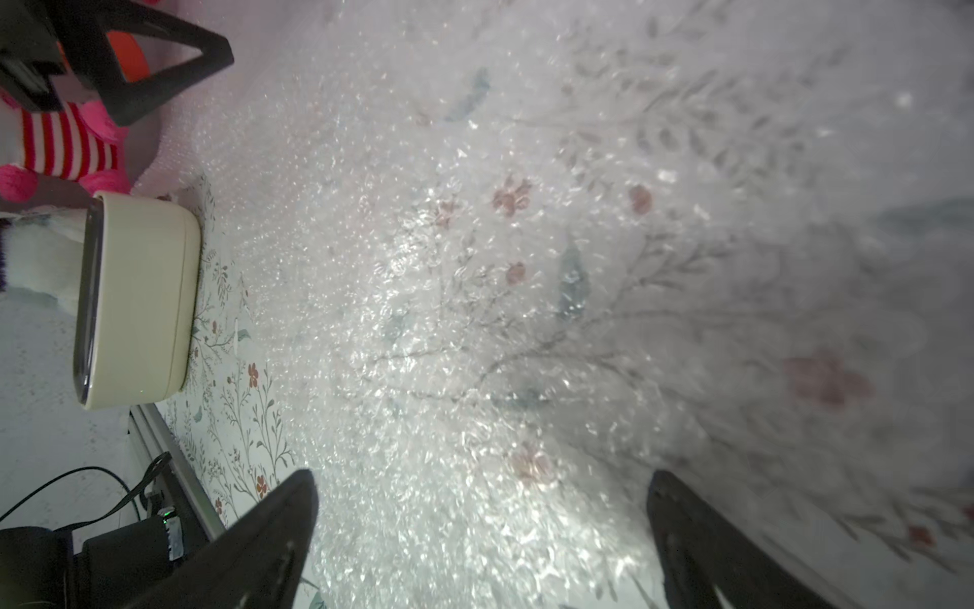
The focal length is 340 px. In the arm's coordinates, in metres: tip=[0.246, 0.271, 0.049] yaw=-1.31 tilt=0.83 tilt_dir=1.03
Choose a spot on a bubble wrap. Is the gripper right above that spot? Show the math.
Bubble wrap: at (600, 233)
Where the gripper would land: (545, 457)
Error right in the image ~ 0.022 m
Error up in the image ~ 0.073 m
Image right, in the arm's axes = (cos(yaw), sin(yaw)) = (cos(-1.31), sin(-1.31)) = (0.258, -0.966)
Image up, in the arm's axes = (-sin(yaw), cos(yaw)) = (0.966, 0.258)
Move = error right * image right + error up * image up = 0.022 * (0.258, -0.966) + 0.073 * (0.966, 0.258) = (0.076, -0.002) m
New position = tip + move = (0.246, 0.271) + (0.076, -0.002) = (0.322, 0.269) m
Length of the move = sqrt(0.076**2 + (-0.002)**2) = 0.076 m
Lined up (within 0.02 m)? 0.076 >= 0.02, so no
